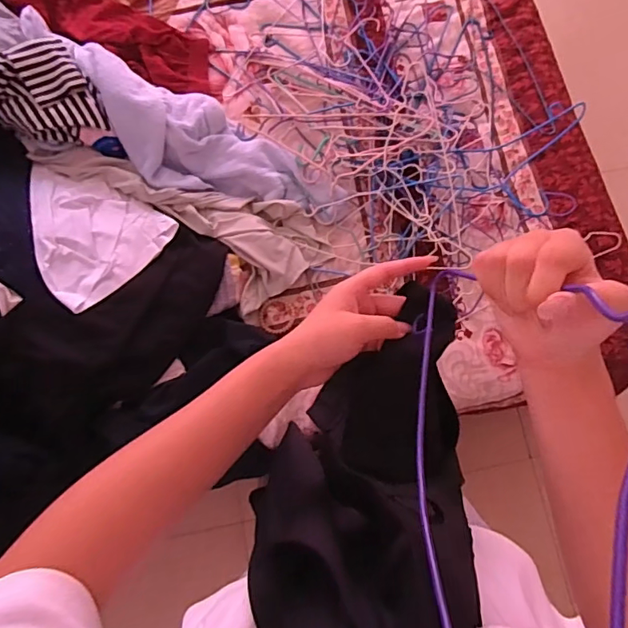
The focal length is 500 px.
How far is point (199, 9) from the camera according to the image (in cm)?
112.2

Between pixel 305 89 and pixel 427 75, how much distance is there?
0.912 ft

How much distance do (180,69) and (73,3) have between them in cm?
28.7

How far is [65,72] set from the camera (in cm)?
90.1

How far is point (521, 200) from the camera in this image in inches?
40.08

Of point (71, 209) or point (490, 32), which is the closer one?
point (71, 209)

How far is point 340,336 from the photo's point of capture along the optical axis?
401 mm

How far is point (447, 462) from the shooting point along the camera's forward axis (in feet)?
1.522

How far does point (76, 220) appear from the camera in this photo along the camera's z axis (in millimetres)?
915

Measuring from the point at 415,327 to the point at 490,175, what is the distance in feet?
2.264

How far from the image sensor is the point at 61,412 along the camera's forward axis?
870 mm

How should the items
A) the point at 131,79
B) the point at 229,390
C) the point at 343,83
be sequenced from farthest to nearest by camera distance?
the point at 343,83
the point at 131,79
the point at 229,390

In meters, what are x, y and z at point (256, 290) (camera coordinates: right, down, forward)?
(-0.109, -0.051, 0.972)

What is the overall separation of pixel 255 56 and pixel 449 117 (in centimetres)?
46.4

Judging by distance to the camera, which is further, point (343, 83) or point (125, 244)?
point (343, 83)

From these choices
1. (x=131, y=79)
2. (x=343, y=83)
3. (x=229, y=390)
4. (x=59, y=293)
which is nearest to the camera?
(x=229, y=390)

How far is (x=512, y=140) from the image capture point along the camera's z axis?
103.7 cm

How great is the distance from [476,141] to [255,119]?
47.1cm

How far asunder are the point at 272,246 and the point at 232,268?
8.5cm

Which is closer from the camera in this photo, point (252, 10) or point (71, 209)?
point (71, 209)

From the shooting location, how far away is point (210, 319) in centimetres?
94.7

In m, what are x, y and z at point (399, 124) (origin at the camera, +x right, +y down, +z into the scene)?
(0.181, -0.401, 1.005)

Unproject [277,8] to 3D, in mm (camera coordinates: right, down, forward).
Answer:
(-85, -726, 1124)
